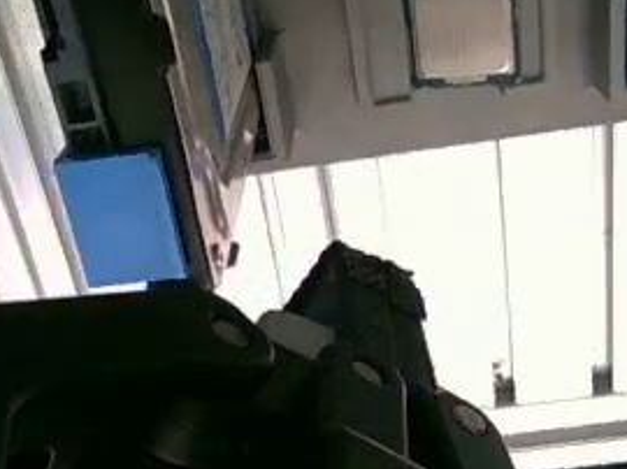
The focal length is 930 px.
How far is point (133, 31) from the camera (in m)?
0.162
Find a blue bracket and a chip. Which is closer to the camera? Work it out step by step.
Blue bracket: pixel (124, 217), depth ≈ 17.5 cm
Chip: pixel (460, 26), depth ≈ 29.2 cm
Comparison: 17.5 < 29.2
Answer: blue bracket
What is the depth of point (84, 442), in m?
0.101
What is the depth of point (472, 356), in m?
0.376
